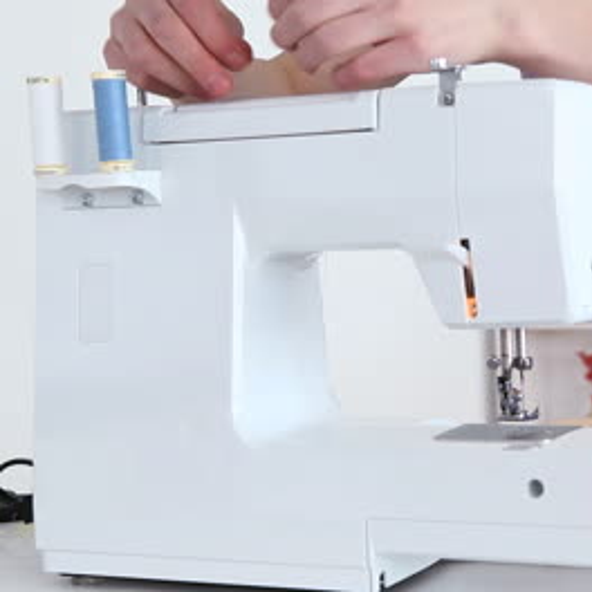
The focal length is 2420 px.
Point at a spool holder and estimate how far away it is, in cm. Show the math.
Position in the image: (106, 185)
Edges: (39, 189), (160, 176)
Size in the image = √((160 − 39)² + (189 − 176)²) = 122 px
Actual size ≈ 7.4 cm
Distance = focal length × actual size / size in the image = 2420 × 7.4 / 122 = 146.8 cm
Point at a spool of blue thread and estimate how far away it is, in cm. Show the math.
Position in the image: (113, 122)
Edges: (108, 72), (117, 171)
Size in the image = √((117 − 108)² + (171 − 72)²) = 99 px
Actual size ≈ 5.9 cm
Distance = focal length × actual size / size in the image = 2420 × 5.9 / 99 = 144.2 cm
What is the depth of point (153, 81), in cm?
156.2
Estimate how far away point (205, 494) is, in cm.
145.1
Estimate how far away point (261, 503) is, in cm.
143.3
